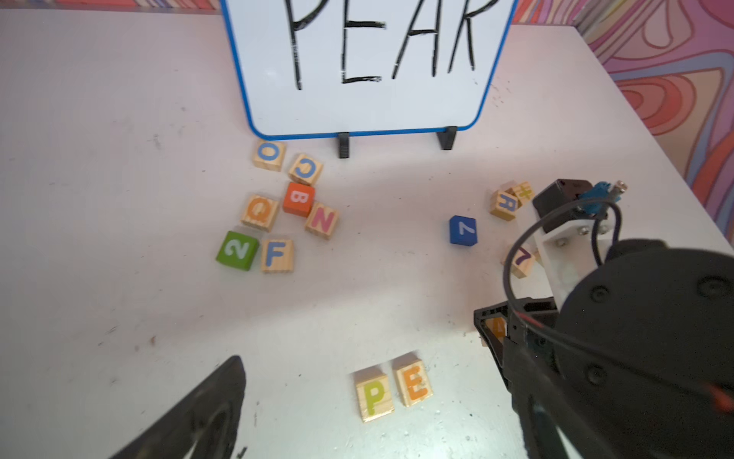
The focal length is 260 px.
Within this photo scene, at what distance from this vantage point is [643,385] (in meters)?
0.079

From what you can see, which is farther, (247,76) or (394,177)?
(394,177)

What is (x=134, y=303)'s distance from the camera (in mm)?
233

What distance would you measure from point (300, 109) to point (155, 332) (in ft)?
0.814

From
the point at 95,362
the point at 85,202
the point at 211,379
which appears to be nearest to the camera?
the point at 211,379

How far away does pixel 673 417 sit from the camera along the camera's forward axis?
0.071 m

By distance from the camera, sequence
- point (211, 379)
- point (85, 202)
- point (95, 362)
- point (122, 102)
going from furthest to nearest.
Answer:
1. point (122, 102)
2. point (85, 202)
3. point (95, 362)
4. point (211, 379)

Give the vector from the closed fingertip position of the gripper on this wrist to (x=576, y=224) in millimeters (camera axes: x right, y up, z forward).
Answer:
(138, 51, 75)

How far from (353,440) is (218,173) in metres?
0.290

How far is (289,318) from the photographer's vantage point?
254mm

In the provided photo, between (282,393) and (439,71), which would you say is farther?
(439,71)

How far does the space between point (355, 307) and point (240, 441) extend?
0.459ft

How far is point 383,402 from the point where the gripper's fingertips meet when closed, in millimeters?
169

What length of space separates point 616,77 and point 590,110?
0.692 ft

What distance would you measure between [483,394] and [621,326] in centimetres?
21.7

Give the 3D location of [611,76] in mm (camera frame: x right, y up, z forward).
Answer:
(556, 319, 587)

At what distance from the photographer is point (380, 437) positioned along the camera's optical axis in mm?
234

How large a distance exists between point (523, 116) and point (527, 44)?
0.198 meters

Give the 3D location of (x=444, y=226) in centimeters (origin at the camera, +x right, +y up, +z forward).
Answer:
(9.6, -0.1, 32.6)

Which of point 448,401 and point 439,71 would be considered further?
point 439,71

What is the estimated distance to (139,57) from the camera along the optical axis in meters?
0.329

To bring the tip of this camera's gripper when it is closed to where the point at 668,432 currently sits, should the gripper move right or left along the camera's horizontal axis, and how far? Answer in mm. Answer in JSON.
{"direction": "right", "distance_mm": 83}

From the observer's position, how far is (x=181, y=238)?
0.855ft

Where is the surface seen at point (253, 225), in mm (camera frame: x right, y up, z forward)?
(-121, 0, 272)

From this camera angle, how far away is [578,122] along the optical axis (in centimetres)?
45.7

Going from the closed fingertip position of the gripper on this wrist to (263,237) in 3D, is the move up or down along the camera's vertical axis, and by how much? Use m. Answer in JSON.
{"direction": "up", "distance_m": 0.038}

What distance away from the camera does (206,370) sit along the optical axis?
226mm
